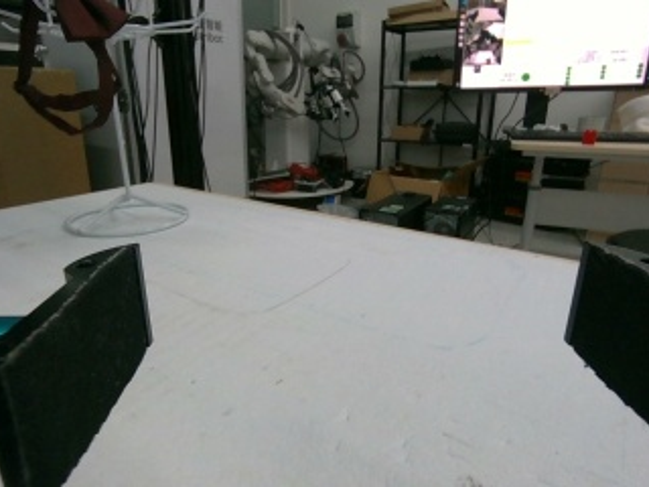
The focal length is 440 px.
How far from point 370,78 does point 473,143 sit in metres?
1.022

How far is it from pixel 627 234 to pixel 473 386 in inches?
43.34

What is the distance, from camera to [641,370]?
7.4 centimetres

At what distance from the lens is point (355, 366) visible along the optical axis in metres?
0.242

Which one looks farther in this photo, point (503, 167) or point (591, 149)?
point (503, 167)

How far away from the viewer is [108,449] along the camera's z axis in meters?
0.182

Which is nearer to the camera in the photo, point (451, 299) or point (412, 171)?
point (451, 299)

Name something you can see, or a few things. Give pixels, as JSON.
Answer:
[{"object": "stand", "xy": [126, 207]}, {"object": "bow tie", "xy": [88, 19]}]

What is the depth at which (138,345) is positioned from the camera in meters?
0.091

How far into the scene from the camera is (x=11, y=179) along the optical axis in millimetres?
1676

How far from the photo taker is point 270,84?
2.864 meters

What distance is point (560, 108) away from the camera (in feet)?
9.080

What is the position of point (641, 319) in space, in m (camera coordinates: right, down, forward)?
(0.053, 0.013, 0.075)

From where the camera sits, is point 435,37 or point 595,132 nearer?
point 595,132

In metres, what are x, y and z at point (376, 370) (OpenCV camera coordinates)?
(0.028, 0.068, 0.239)

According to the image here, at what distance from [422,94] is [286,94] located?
1059mm

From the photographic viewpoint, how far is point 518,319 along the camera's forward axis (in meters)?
0.294

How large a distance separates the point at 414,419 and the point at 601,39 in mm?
1680
